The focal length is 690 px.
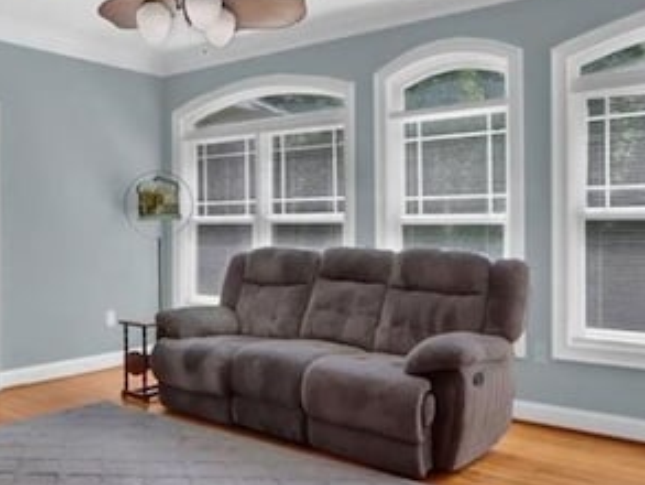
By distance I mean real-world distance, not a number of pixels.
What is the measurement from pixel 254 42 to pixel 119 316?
101 inches

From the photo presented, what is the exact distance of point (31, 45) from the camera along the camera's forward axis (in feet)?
16.7

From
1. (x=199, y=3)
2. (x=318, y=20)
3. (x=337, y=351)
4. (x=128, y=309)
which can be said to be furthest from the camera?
(x=128, y=309)

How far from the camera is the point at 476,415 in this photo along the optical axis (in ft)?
11.0

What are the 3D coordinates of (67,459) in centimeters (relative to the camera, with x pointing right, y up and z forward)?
(-128, -108, 344)

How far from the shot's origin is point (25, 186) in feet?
16.7

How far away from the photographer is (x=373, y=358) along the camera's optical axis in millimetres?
3779

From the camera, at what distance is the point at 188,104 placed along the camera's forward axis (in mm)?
5925

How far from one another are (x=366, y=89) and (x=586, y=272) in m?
1.94

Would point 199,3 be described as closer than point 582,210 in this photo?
Yes

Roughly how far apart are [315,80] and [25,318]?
2835 millimetres

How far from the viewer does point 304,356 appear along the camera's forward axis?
3771 mm

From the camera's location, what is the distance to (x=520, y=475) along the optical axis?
336cm

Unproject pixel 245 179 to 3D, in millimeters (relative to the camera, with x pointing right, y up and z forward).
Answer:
(-660, 539, 5768)

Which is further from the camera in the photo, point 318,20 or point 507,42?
point 318,20

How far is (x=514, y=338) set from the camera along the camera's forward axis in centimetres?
377

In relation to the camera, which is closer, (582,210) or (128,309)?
(582,210)

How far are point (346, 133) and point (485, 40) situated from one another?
119 centimetres

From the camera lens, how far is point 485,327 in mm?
3803

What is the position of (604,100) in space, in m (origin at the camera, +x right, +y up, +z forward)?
(1.62, 0.83, 4.00)

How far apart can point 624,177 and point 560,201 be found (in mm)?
364

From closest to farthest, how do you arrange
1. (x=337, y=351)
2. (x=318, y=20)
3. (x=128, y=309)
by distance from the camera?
1. (x=337, y=351)
2. (x=318, y=20)
3. (x=128, y=309)

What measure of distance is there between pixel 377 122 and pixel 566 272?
5.33ft
